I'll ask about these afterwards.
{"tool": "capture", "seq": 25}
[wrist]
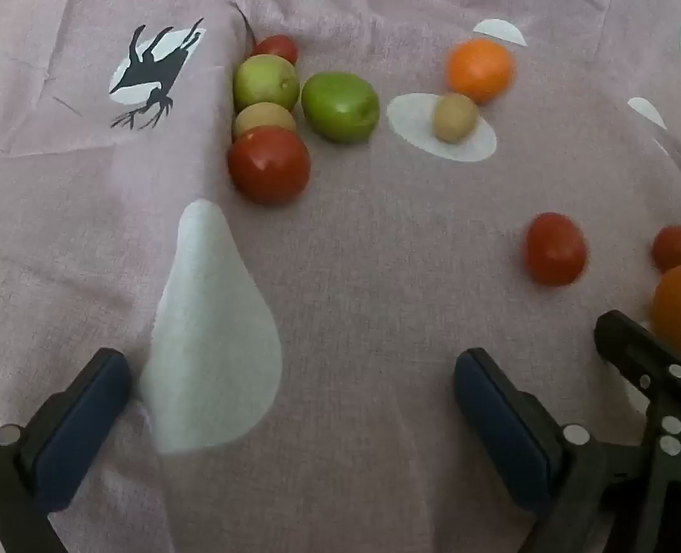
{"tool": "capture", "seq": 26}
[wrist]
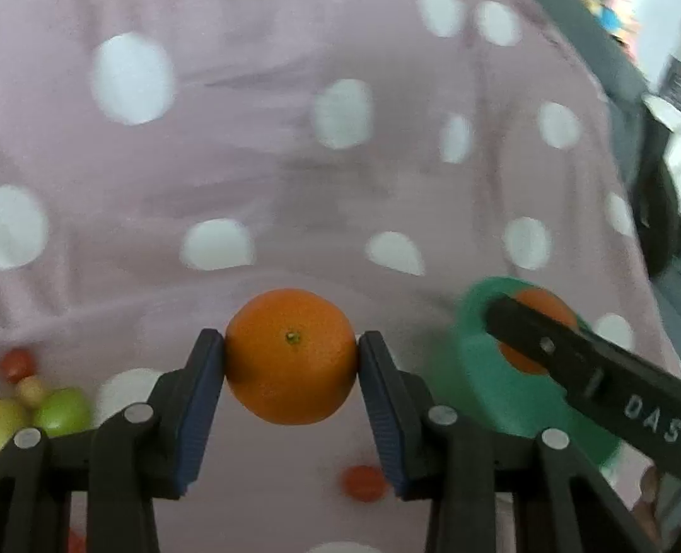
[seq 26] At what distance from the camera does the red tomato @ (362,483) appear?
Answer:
about 9.2 inches
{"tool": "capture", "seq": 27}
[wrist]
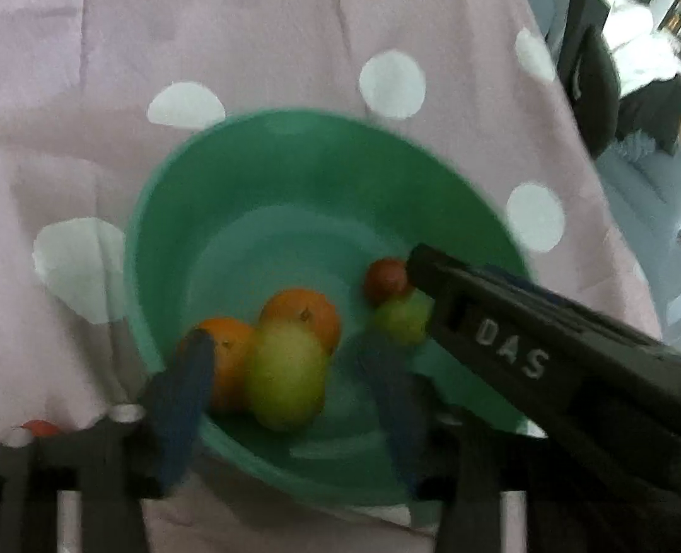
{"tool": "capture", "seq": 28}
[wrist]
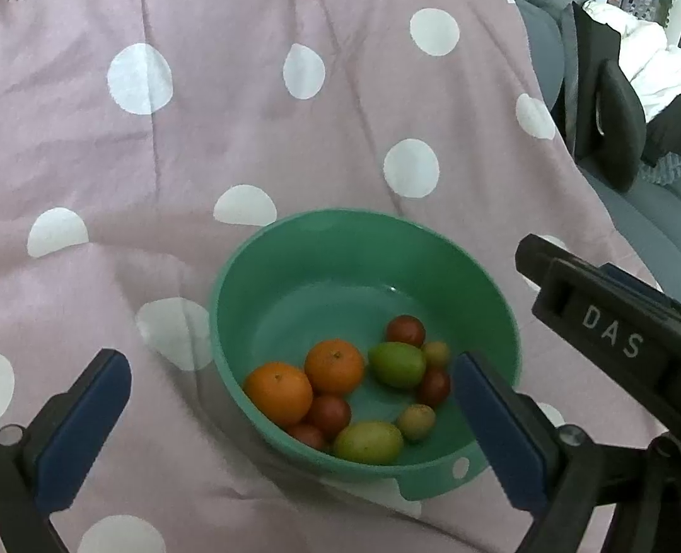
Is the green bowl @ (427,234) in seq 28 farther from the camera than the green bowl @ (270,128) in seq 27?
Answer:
yes
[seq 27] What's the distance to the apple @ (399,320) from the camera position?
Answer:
about 8.3 inches
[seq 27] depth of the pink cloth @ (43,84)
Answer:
about 8.1 inches
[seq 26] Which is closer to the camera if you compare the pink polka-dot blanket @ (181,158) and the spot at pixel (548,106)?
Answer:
the pink polka-dot blanket @ (181,158)
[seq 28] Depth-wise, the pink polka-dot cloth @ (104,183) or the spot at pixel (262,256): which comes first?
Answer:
the spot at pixel (262,256)
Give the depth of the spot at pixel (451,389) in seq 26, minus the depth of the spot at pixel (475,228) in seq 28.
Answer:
-6.1 inches
